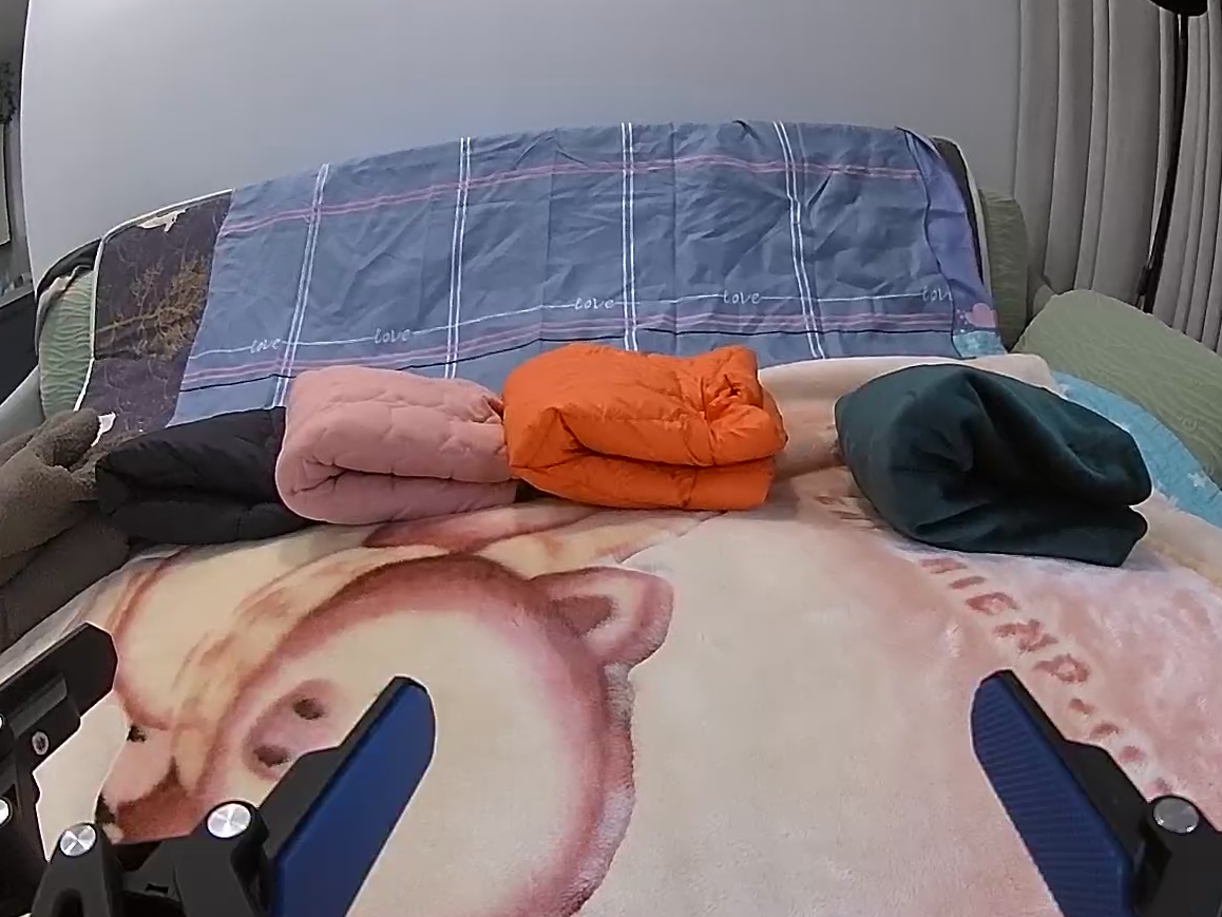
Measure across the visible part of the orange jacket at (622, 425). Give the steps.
Physical size ≈ 21.8 cm
Endpoints: (505, 423), (784, 429)
Apparent size = √((784 − 505)² + (429 − 423)²) = 279 px
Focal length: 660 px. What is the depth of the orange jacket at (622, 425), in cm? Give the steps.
Distance from the camera = focal length × physical size ÷ apparent size = 660 × 21.8 ÷ 279 = 51.6 cm
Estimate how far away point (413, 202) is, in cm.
103.8
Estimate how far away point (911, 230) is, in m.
1.121
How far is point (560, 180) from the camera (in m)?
1.072
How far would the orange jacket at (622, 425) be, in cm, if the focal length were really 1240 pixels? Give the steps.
Distance from the camera = focal length × physical size ÷ apparent size = 1240 × 21.8 ÷ 279 = 96.9 cm
